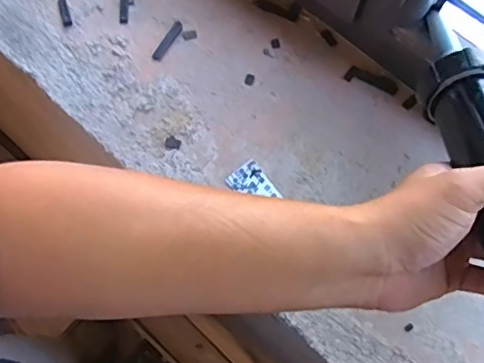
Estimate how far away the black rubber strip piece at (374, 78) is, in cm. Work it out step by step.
Endpoints: (346, 72), (398, 89)
True size ≈ 5.1 cm
Size in the image = √((398 − 346)² + (89 − 72)²) = 55 px
Focal length ≈ 560 px
Distance from the camera = focal length × true size / size in the image = 560 × 5.1 / 55 = 51.9 cm
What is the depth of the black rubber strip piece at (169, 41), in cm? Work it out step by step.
Endpoints: (181, 22), (154, 61)
True size ≈ 4.5 cm
Size in the image = √((181 − 154)² + (61 − 22)²) = 47 px
Distance from the camera = focal length × true size / size in the image = 560 × 4.5 / 47 = 53.6 cm
